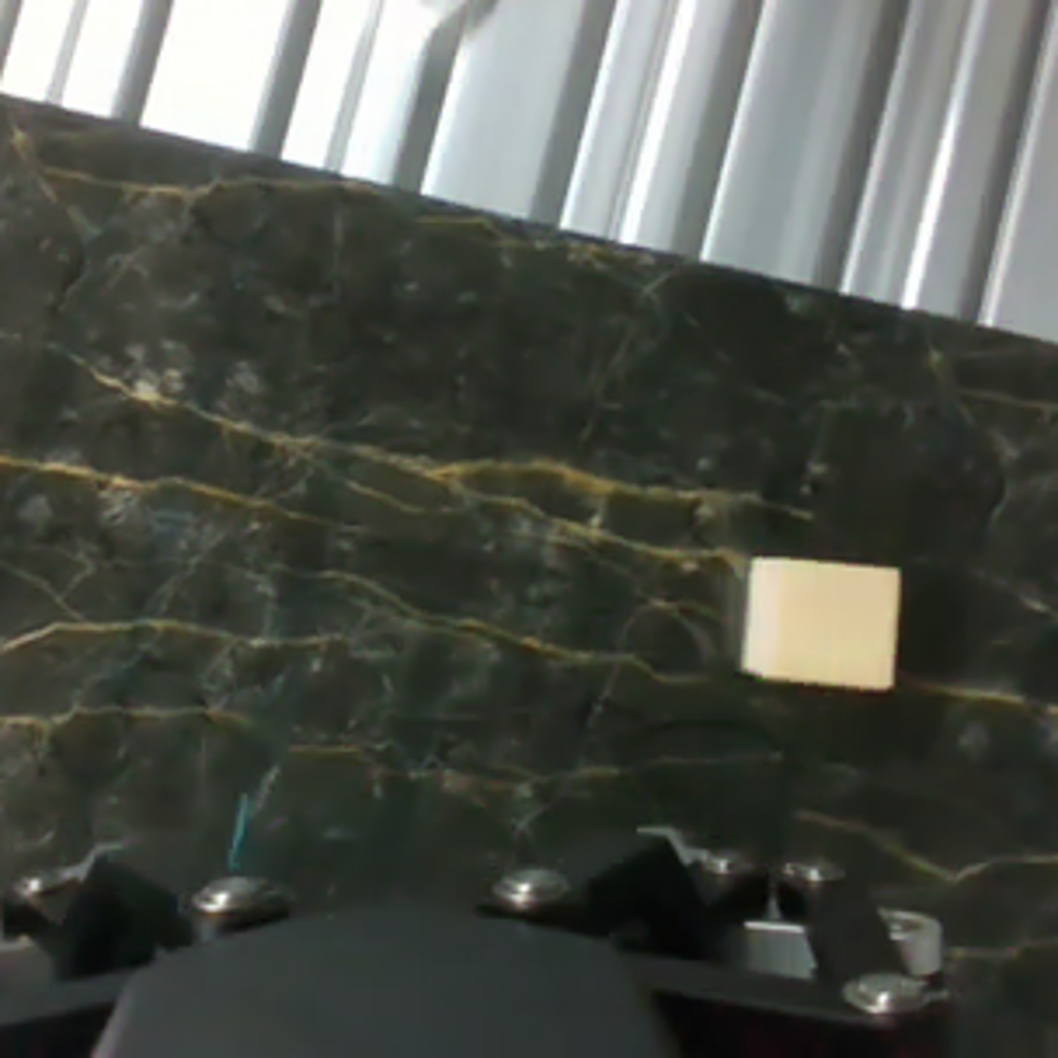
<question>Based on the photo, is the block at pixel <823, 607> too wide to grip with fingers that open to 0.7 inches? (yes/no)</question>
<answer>yes</answer>
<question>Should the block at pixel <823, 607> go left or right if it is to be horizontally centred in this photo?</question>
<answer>left</answer>
